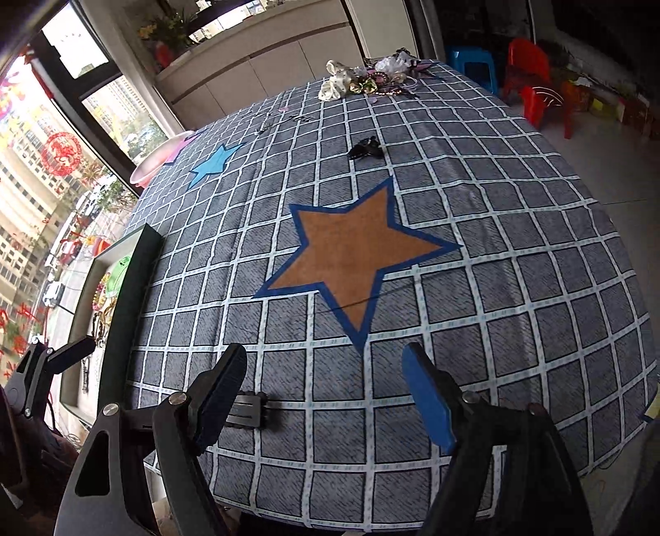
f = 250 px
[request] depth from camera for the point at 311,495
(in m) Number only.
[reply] 0.118
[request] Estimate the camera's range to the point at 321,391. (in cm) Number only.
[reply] 15.4
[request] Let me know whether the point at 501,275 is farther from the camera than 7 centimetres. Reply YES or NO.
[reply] YES
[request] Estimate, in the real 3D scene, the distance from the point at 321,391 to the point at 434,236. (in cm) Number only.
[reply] 14.0
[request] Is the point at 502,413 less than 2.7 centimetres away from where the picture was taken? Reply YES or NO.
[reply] NO
